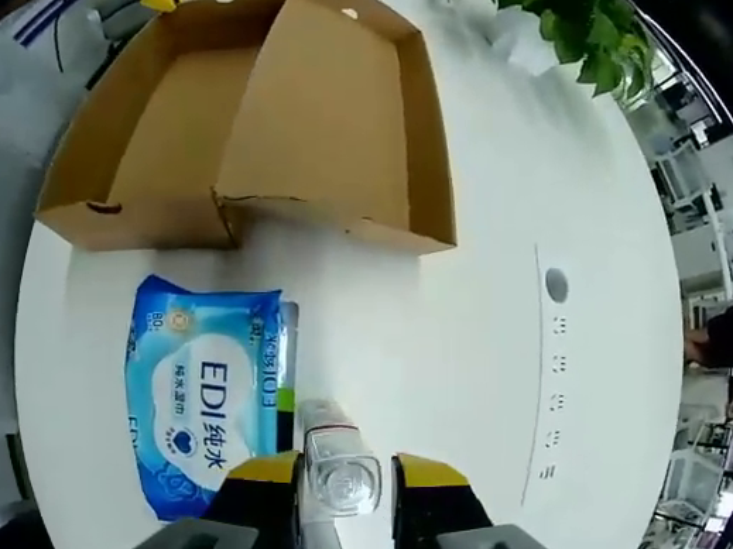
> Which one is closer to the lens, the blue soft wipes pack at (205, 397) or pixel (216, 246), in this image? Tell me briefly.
The blue soft wipes pack at (205, 397) is closer.
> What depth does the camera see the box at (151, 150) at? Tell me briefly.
Its depth is about 8.6 inches.
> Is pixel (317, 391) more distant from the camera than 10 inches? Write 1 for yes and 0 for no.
0
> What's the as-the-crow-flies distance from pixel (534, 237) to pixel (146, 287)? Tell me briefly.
About 14.2 inches, straight-line.
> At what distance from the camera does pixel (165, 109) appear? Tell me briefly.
Approximately 9.1 inches.
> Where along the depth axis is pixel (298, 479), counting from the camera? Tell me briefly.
Around 3.1 inches.
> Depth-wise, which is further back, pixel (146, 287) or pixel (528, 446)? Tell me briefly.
Pixel (528, 446) is the farther one.
